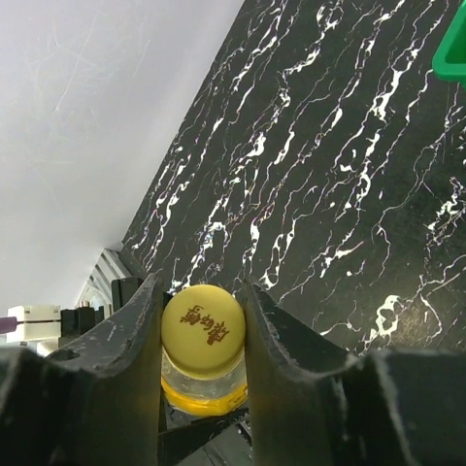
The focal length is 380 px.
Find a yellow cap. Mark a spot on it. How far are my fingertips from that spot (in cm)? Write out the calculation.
Where the fingertips would meet: pixel (207, 286), depth ≈ 14.9 cm
Yellow cap: pixel (204, 327), depth ≈ 12.4 cm
Ahead = object depth - fingertip depth = 12.4 - 14.9 = -2.5 cm
Right of the fingertips ≈ -0.1 cm
Down from the fingertips ≈ 1.0 cm
Straight-line distance = sqrt(ahead^2 + right^2 + down^2) = sqrt((-2.5)^2 + (-0.1)^2 + 1.0^2) = 2.7 cm
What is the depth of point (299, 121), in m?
0.54
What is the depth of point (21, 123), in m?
0.66
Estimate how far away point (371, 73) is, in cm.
47.9
